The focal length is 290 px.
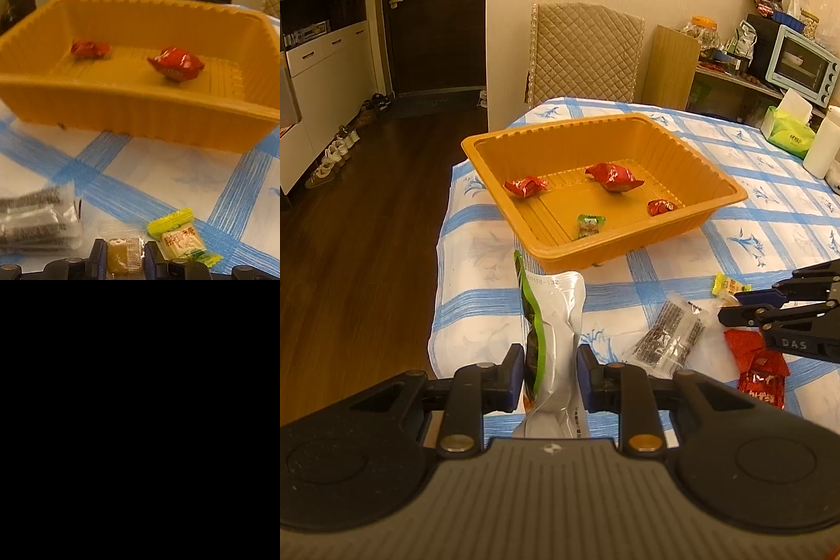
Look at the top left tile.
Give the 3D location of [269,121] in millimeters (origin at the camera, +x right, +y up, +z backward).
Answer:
(90, 15, -193)

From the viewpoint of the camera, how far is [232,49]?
340 mm

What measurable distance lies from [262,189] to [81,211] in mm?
137

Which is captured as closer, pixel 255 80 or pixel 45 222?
pixel 45 222

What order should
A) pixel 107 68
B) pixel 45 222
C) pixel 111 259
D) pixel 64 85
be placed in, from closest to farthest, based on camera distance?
1. pixel 111 259
2. pixel 45 222
3. pixel 64 85
4. pixel 107 68

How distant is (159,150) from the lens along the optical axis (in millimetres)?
239

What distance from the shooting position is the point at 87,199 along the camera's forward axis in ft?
0.667

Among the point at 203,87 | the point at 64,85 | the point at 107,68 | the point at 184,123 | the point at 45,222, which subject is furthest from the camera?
the point at 107,68

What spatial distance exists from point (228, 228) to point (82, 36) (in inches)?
11.70

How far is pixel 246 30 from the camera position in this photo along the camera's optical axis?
0.323 meters

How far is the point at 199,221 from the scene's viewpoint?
0.630ft

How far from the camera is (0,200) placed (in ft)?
0.590

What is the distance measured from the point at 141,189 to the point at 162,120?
0.177 ft

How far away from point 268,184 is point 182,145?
0.254ft

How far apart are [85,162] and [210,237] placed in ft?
0.362

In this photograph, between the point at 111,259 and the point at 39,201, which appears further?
the point at 39,201

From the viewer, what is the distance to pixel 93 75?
319 mm

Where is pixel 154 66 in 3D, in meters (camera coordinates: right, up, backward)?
(0.015, 0.076, -0.295)

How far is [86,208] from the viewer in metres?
0.198

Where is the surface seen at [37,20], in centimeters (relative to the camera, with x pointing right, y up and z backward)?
(-11.3, 14.0, -30.3)

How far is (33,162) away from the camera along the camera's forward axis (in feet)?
0.749

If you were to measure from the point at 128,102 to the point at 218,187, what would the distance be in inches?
3.58

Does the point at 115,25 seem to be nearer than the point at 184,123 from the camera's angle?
No
